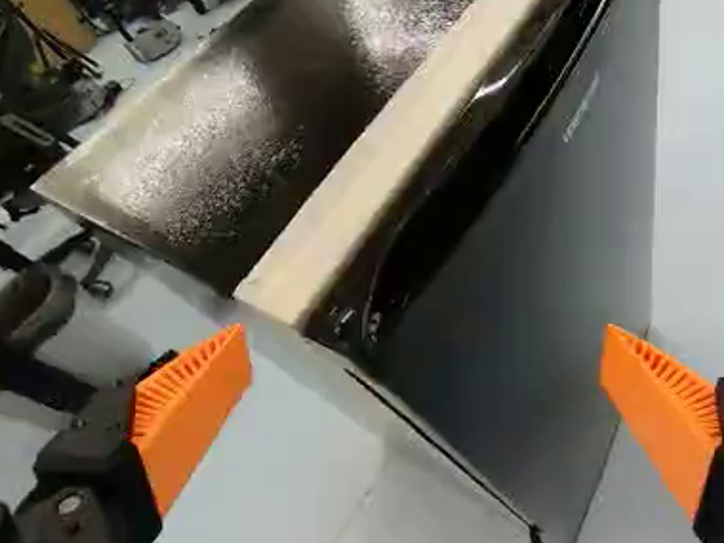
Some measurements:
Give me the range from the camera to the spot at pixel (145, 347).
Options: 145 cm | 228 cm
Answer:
145 cm
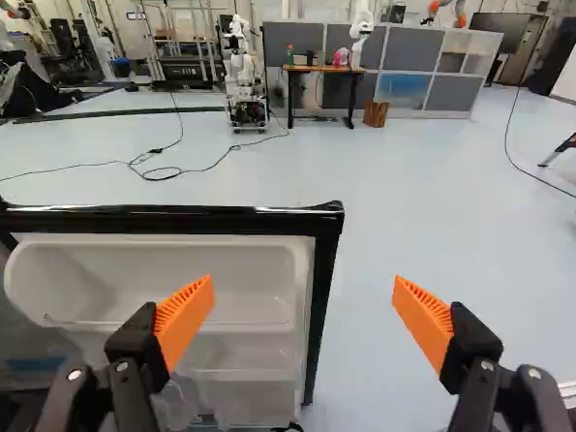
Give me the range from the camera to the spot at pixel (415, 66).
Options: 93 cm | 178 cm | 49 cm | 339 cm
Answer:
339 cm
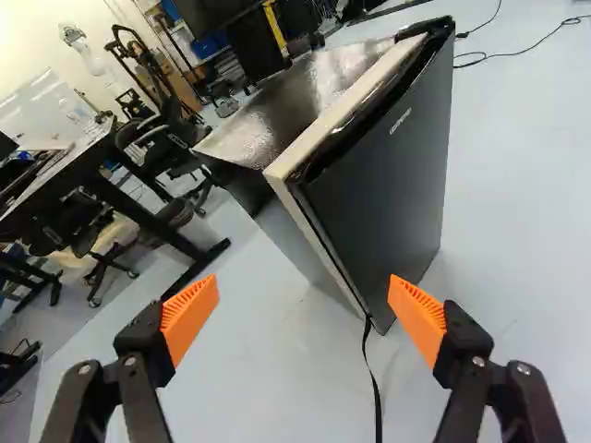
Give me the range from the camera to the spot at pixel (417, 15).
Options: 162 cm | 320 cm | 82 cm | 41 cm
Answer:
320 cm
